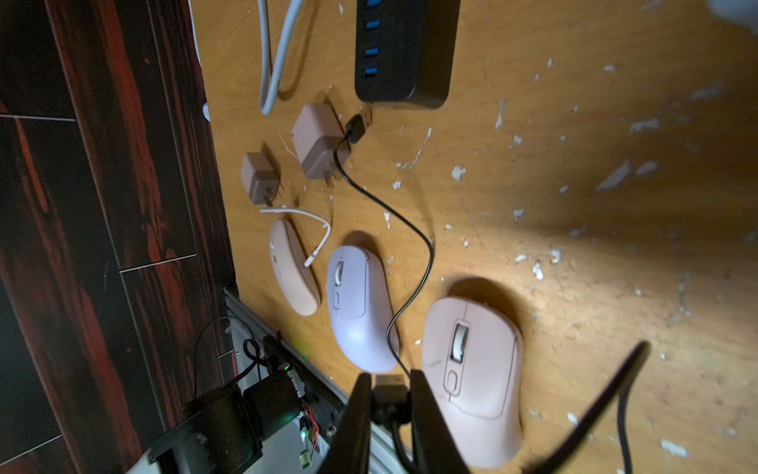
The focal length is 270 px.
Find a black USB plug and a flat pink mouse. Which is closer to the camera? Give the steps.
Black USB plug: at (387, 394), depth: about 8.7 cm
Flat pink mouse: at (293, 271), depth: about 29.0 cm
Depths: 8.7 < 29.0
Answer: black USB plug
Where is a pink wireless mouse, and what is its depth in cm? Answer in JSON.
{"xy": [472, 382], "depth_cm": 14.3}
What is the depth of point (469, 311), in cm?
15.0
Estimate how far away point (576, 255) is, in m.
0.127
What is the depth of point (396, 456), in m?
0.066
